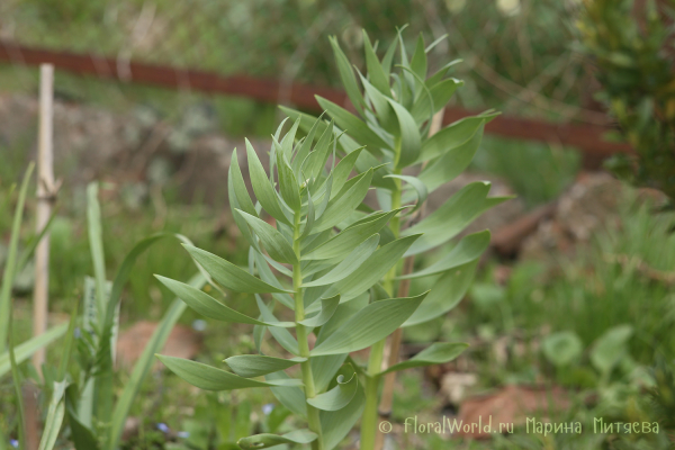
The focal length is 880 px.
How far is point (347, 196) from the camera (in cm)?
64.7
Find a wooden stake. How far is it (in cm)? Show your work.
Pixel: (44, 206)
Opposite edges: (39, 372), (48, 64)
Span in the image = √((48 - 39)² + (372 - 64)²) = 308 px
Real span ≈ 32.8 cm
Depth = focal length · real span / span in the image = 880 · 32.8 / 308 = 93.7 cm
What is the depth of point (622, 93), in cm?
93.6
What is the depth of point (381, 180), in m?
0.726
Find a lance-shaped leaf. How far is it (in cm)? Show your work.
Pixel: (216, 376)
Opposite edges: (156, 356), (300, 385)
Span in the image = √((300 - 156)² + (385 - 356)²) = 147 px
Real span ≈ 10.9 cm
Depth = focal length · real span / span in the image = 880 · 10.9 / 147 = 65.3 cm
